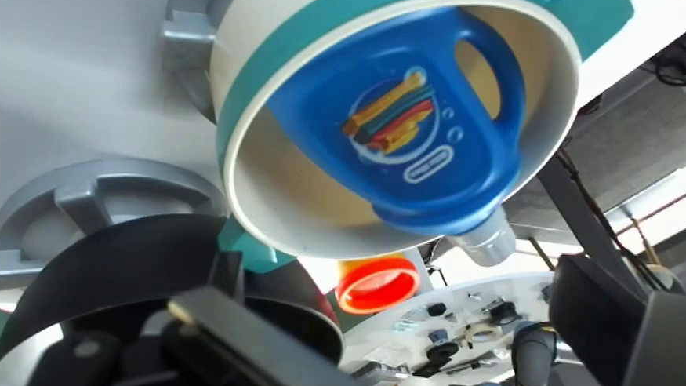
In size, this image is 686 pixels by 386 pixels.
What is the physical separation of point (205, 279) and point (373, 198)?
0.244ft

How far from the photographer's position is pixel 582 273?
0.503ft

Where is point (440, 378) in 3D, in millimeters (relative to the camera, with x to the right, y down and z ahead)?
(353, 683, 2156)

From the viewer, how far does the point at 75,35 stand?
0.22m

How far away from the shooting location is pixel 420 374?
213.2cm

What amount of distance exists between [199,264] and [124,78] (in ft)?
0.28

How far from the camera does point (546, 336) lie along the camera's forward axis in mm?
1411

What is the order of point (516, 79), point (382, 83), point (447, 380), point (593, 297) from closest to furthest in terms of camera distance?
point (593, 297) < point (382, 83) < point (516, 79) < point (447, 380)

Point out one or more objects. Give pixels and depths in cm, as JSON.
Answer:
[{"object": "pale pot", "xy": [298, 180], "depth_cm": 22.5}]

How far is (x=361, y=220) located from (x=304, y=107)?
0.272ft

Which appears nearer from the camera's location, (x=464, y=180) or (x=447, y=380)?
(x=464, y=180)

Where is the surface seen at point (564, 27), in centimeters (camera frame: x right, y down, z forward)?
(6.3, -4.7, 17.1)

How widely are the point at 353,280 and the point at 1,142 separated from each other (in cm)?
19.1

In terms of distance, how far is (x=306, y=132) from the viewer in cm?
18.2

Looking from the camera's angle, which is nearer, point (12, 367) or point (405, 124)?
point (405, 124)

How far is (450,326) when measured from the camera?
1825 millimetres

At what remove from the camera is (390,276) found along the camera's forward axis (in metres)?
0.33

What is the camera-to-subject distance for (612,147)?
257.4 centimetres
